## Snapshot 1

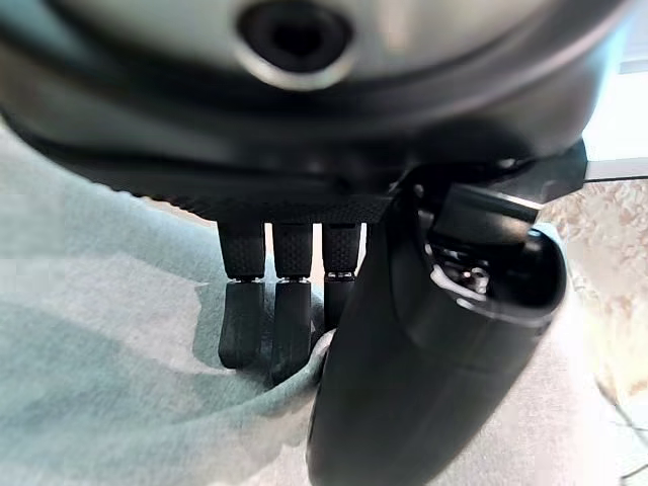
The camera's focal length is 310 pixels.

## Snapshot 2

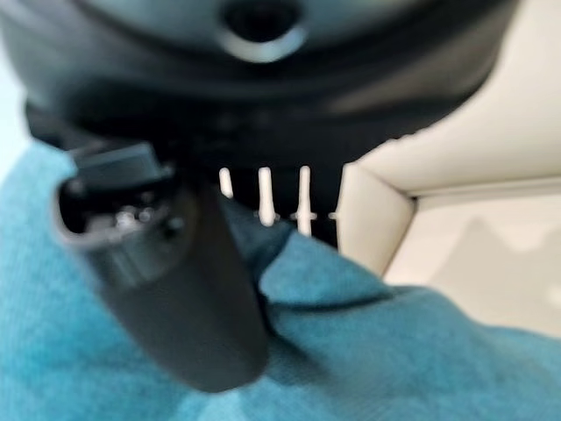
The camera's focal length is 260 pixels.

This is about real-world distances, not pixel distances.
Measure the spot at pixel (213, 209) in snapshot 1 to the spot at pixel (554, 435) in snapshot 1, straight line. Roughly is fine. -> 0.20m
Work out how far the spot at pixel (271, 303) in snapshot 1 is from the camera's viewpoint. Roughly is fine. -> 0.13m
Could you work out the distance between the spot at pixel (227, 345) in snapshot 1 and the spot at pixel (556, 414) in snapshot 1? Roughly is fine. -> 0.17m
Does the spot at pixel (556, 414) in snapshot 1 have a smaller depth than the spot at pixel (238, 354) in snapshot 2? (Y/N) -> N
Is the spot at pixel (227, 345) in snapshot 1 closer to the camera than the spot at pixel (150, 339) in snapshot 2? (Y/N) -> N
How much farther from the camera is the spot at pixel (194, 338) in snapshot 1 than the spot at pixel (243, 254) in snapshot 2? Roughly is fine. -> 0.04m
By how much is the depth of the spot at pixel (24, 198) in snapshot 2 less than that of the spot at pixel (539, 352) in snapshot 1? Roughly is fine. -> 0.09m
